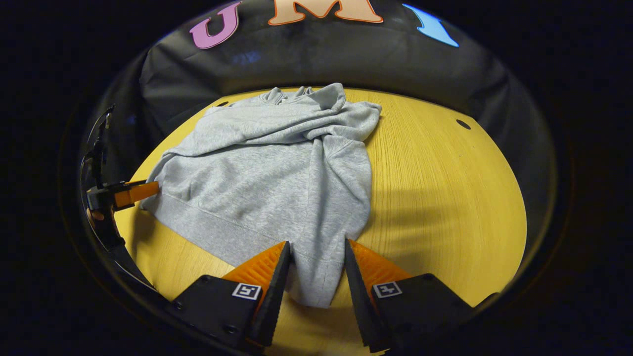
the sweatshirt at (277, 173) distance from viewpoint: 20.0 centimeters
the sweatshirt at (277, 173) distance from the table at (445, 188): 23.9 centimeters
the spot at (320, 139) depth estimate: 22.4 centimeters
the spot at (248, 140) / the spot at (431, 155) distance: 31.4 centimeters
